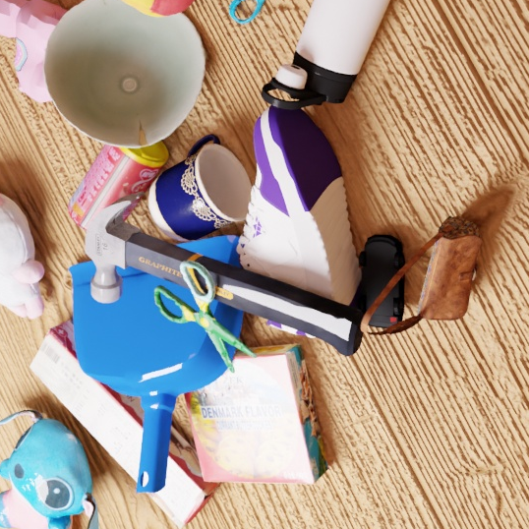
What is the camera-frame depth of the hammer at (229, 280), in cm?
90.0
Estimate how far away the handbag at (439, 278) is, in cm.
77.9
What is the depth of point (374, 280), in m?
0.86
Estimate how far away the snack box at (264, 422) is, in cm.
98.7
